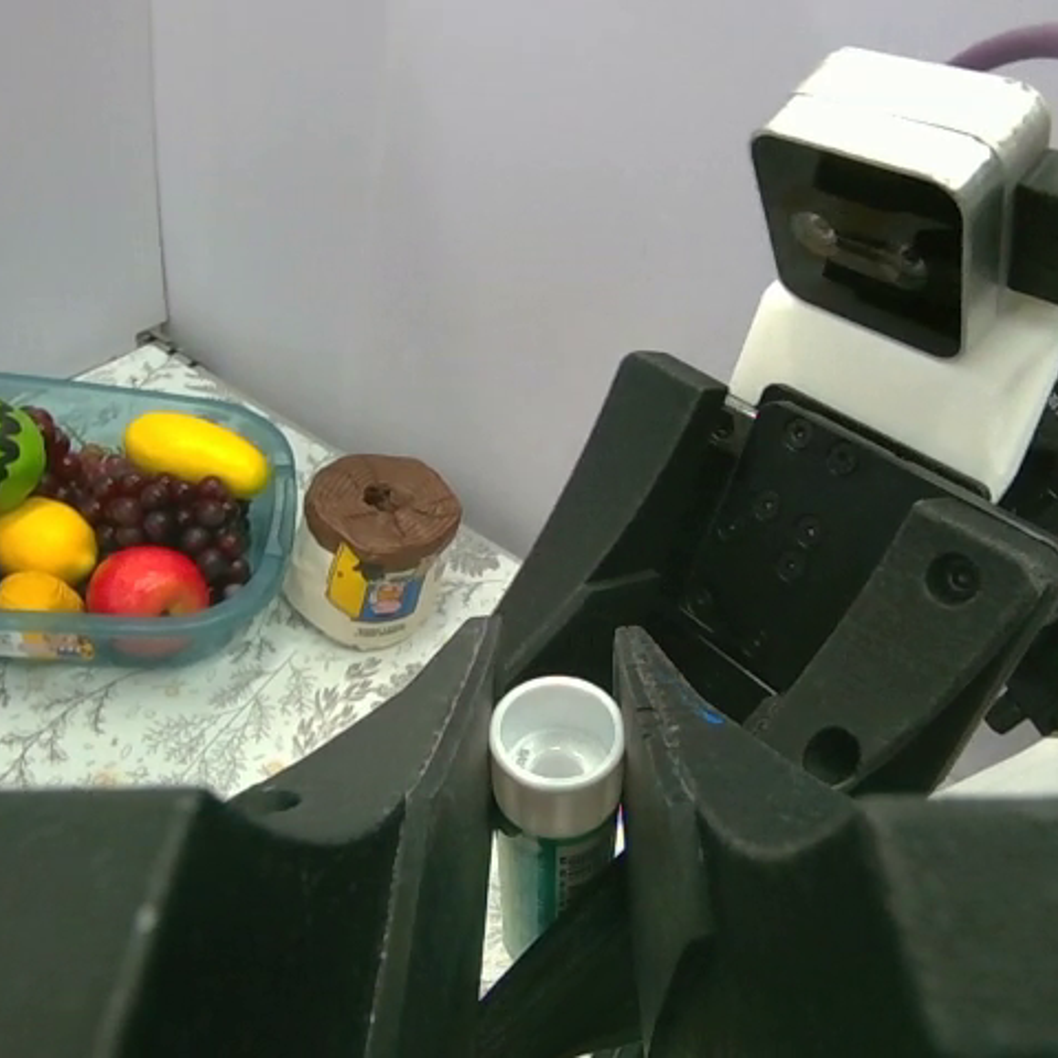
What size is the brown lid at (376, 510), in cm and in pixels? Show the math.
Actual span ~ 11.4 cm
Endpoints: (304, 506), (458, 516)
Apparent span = sqrt((458 - 304)**2 + (516 - 506)**2) = 154 px
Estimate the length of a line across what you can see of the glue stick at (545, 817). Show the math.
Actual span ~ 1.6 cm
Endpoints: (503, 817), (616, 817)
Apparent span = 616 - 503 = 113 px
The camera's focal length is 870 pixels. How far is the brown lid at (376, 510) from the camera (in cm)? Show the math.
Distance = focal length * actual span / apparent span = 870 * 11.4 / 154 = 64.4 cm
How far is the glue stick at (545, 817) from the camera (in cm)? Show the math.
Distance = focal length * actual span / apparent span = 870 * 1.6 / 113 = 12.3 cm
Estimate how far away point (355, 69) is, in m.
0.665
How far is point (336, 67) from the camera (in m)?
0.672
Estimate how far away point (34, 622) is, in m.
0.543
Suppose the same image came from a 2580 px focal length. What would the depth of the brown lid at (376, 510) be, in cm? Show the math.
Distance = focal length * actual span / apparent span = 2580 * 11.4 / 154 = 191.0 cm
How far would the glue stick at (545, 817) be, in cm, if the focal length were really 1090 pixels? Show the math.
Distance = focal length * actual span / apparent span = 1090 * 1.6 / 113 = 15.4 cm
